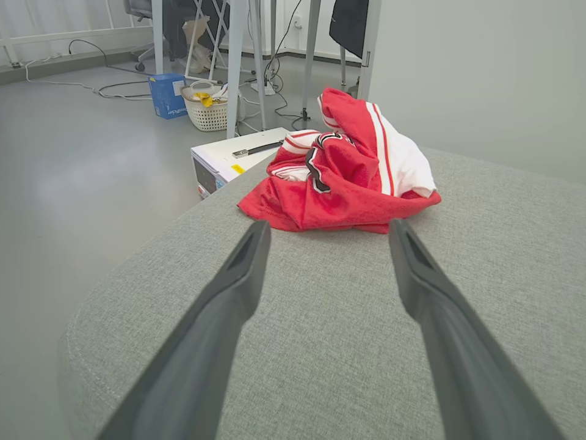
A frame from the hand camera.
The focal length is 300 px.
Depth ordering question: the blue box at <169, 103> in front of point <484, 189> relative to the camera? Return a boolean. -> false
